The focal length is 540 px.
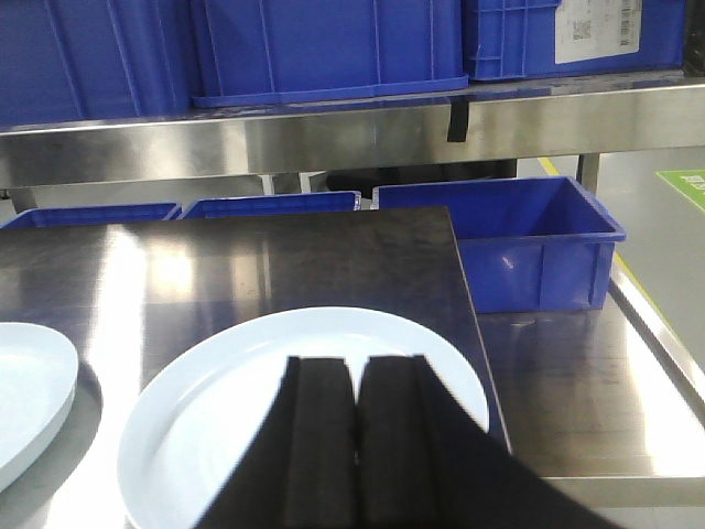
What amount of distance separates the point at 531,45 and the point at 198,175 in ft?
1.425

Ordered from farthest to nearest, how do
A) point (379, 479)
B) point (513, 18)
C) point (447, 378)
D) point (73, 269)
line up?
1. point (513, 18)
2. point (73, 269)
3. point (447, 378)
4. point (379, 479)

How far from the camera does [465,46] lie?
705mm

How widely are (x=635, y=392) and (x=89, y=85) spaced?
89.6 cm

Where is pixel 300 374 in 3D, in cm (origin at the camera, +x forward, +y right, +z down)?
(10.5, -0.9, 2.5)

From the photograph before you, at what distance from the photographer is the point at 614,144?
1.734 feet

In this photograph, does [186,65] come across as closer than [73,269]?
No

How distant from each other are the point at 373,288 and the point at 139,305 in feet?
0.599

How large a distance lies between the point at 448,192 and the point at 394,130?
0.709 m

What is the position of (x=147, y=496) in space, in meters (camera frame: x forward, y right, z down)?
(0.249, -0.090, 0.113)

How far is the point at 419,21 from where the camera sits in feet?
2.214

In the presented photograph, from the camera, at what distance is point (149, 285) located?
1.496 feet

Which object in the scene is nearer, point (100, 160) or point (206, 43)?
point (100, 160)

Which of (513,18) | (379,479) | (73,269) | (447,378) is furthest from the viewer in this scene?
(513,18)

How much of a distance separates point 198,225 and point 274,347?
25.2cm

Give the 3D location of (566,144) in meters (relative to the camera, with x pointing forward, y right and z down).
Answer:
(0.532, 0.213, -0.099)

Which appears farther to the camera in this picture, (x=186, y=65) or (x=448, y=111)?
(x=186, y=65)

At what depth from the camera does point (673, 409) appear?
0.829m

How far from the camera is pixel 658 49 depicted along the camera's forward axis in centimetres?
67.2

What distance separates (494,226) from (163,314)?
96.7 cm

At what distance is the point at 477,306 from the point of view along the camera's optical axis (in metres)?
1.109

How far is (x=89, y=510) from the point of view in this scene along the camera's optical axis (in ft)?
0.830

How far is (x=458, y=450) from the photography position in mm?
81
